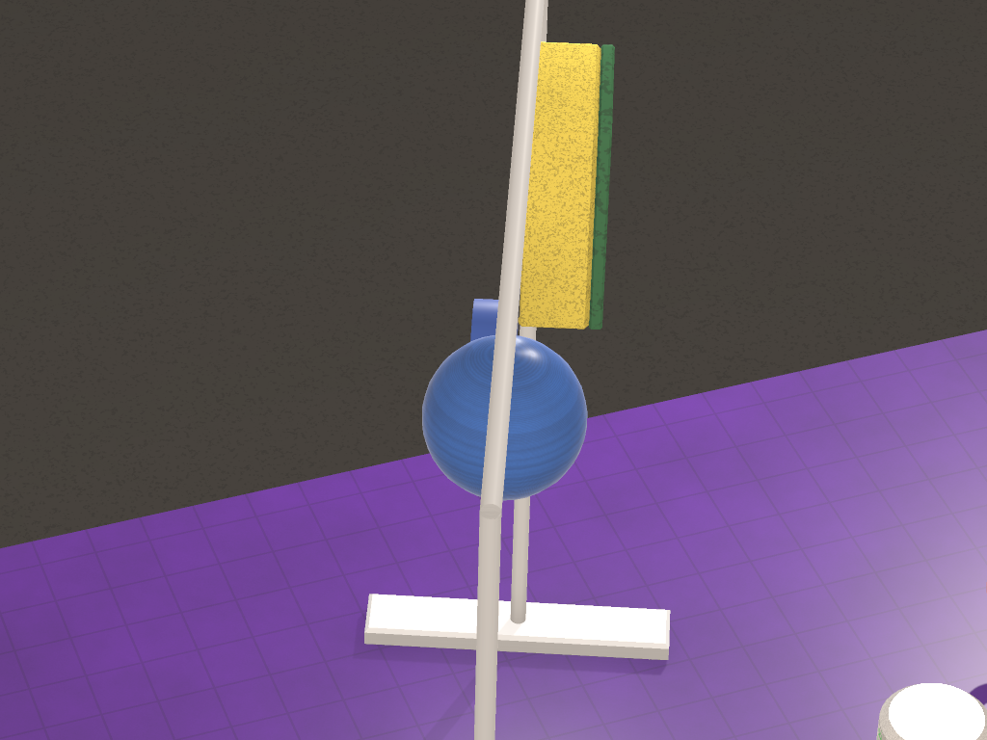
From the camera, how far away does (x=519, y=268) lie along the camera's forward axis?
58.55 inches

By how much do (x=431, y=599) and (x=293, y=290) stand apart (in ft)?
4.72

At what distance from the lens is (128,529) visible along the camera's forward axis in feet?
6.66

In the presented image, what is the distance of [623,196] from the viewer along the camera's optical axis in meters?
3.52

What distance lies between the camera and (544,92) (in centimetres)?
162.1

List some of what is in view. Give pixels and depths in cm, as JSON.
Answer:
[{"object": "sponge", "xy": [569, 188], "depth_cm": 161.6}]

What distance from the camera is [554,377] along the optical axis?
4.858 ft

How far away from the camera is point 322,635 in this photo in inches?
77.53

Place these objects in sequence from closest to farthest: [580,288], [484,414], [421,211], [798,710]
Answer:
[484,414], [580,288], [798,710], [421,211]

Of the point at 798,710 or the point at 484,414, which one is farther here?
the point at 798,710

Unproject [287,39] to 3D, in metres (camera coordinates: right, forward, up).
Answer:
(-0.205, 3.707, 0.328)

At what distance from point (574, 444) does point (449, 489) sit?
0.58 metres

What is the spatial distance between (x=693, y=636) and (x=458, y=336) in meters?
1.39

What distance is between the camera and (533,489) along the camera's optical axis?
4.889 ft

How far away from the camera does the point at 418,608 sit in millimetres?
1969

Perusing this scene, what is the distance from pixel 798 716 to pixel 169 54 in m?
1.88

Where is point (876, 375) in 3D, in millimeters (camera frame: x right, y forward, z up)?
(221, 2148, -3)
